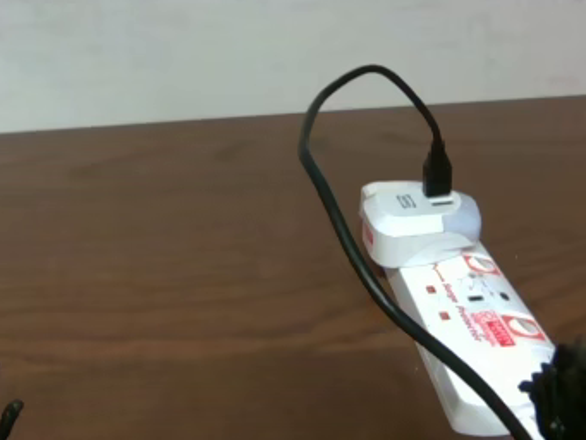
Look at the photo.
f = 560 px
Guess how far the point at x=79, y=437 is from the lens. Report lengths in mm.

About 274 millimetres

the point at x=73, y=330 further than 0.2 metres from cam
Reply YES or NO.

YES

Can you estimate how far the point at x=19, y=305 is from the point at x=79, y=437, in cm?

About 12.2 centimetres

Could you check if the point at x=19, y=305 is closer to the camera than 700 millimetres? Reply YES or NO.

YES

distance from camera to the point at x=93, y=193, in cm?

About 47.5 centimetres

